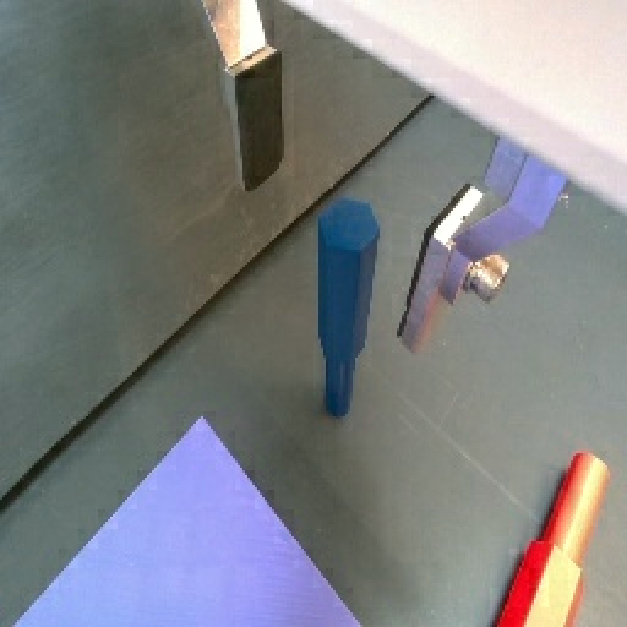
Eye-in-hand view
Operator: What's the range from the camera to the surface at (165, 358)? Tell me briefly.
Robot: Around 234 millimetres.
Operator: For this image, determine the depth of the surface at (469, 270). Tell me briefly.
Robot: About 110 millimetres.
Operator: the camera and the surface at (18, 395) more than 100 millimetres apart?
Robot: yes
Operator: Give me the depth of the surface at (464, 251). Tell me briefly.
Robot: The surface at (464, 251) sits about 107 millimetres away.
Operator: How far away does the surface at (86, 473) sit from the point where this was shot? Tell me briefly.
Robot: It's about 200 millimetres away.
